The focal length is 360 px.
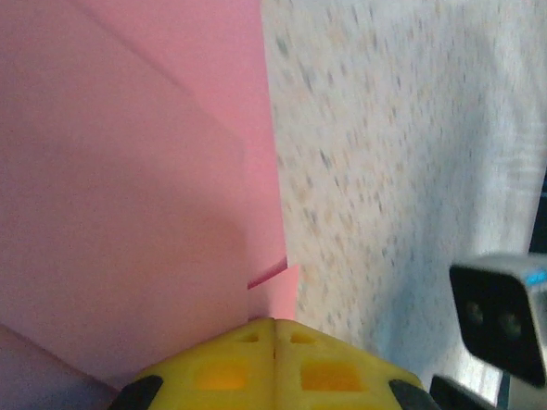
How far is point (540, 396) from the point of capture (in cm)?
14.3

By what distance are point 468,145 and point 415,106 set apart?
0.278ft

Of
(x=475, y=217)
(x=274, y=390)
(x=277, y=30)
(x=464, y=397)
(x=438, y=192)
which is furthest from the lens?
(x=475, y=217)

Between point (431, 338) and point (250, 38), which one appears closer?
point (250, 38)

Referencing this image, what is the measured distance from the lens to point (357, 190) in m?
0.121

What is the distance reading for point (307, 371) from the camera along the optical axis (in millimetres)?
70

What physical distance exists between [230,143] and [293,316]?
54mm

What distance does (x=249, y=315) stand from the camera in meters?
0.087

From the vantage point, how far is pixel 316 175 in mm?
102

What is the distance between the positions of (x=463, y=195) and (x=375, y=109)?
12.7cm

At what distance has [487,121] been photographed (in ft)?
0.758

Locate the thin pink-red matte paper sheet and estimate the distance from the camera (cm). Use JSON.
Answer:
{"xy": [111, 171], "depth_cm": 5.8}

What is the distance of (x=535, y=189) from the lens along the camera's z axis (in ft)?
1.498

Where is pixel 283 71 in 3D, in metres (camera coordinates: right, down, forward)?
(0.002, -0.032, 0.086)

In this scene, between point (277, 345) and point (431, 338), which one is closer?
point (277, 345)

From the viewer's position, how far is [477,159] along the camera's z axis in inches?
9.00

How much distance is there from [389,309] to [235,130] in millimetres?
120

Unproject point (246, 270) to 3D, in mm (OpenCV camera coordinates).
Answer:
(-6, 15, 84)
